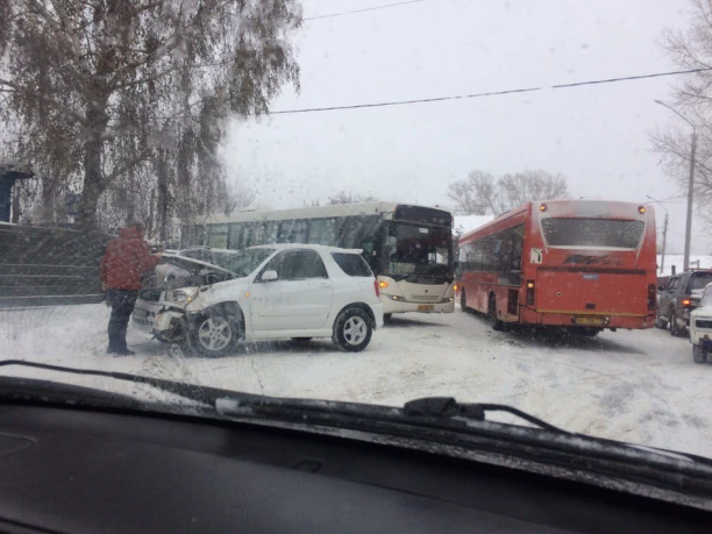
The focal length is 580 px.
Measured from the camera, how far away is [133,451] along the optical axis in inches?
102

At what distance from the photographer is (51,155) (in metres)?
6.07

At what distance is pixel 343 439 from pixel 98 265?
407 cm

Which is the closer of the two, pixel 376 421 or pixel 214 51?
pixel 376 421

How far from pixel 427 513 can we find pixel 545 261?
1006cm

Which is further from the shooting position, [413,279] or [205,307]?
[413,279]

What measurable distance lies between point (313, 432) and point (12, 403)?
6.16 feet

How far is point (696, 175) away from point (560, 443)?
11.5 metres

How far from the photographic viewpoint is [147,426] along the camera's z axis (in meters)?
2.94

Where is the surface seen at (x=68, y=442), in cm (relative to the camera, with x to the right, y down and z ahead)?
(-134, 82, 272)

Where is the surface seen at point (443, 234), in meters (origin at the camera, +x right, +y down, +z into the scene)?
(1.65, -0.61, 10.98)

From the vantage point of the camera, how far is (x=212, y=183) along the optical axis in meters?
6.22

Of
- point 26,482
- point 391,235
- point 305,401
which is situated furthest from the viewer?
point 391,235

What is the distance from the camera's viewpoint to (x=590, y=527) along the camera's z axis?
5.85 ft

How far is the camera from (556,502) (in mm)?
1957

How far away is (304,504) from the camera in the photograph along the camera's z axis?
2.00 m

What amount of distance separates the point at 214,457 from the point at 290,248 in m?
4.35

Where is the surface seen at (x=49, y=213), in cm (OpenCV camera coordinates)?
(-312, -54, 594)

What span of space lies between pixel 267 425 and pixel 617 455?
1.49 metres

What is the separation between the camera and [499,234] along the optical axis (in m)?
13.2

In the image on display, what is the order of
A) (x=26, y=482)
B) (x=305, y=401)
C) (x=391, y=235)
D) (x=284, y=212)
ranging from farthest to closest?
(x=391, y=235)
(x=284, y=212)
(x=305, y=401)
(x=26, y=482)

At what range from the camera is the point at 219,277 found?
568 cm
